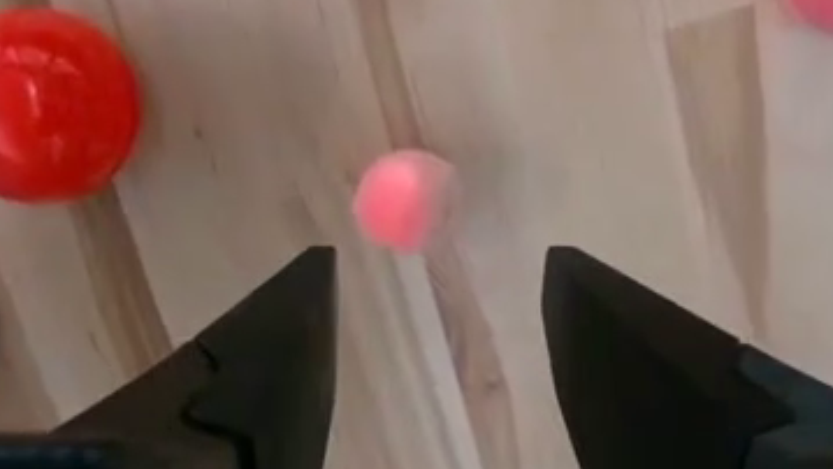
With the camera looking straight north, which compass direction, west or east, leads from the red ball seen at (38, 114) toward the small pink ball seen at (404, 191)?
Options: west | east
east
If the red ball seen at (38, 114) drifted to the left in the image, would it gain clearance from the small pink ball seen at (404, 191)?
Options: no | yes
yes
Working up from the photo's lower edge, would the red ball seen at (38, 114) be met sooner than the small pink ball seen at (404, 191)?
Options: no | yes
no
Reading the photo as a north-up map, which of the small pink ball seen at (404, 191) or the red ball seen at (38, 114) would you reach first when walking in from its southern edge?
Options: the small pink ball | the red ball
the small pink ball
